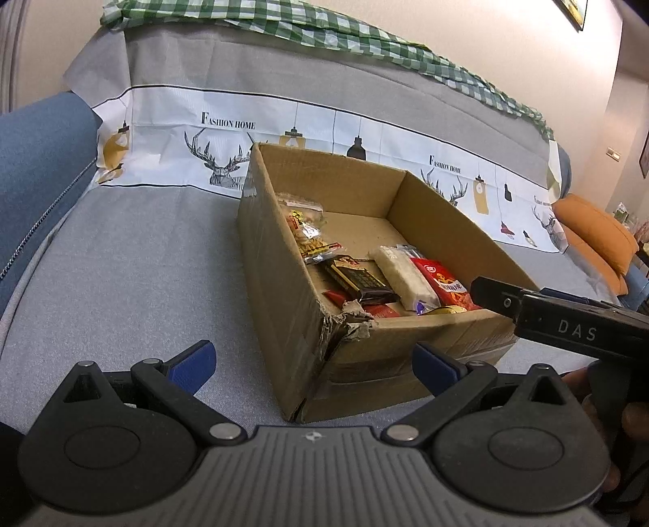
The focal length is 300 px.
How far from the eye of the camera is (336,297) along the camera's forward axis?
0.326 meters

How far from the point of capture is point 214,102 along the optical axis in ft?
1.849

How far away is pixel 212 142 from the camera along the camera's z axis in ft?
1.944

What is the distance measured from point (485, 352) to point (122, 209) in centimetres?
52.1

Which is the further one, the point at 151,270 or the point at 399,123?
the point at 399,123

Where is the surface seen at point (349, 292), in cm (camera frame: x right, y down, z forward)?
(3.6, 2.3, 32.2)

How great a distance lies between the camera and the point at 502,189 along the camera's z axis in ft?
2.886

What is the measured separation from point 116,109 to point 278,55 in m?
0.374

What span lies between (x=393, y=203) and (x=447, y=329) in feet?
1.254

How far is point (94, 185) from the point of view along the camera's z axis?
0.435 meters

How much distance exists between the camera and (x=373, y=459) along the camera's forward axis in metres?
0.051

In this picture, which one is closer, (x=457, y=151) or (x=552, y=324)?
(x=552, y=324)

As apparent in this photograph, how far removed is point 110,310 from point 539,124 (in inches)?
57.53

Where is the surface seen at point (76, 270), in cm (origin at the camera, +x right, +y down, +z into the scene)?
(-28.7, 0.0, 27.6)

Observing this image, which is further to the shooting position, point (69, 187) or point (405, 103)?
point (405, 103)

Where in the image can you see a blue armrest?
(37, 162)

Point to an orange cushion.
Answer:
(596,239)

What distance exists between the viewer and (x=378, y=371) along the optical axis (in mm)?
200

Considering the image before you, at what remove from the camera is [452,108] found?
2.458 ft
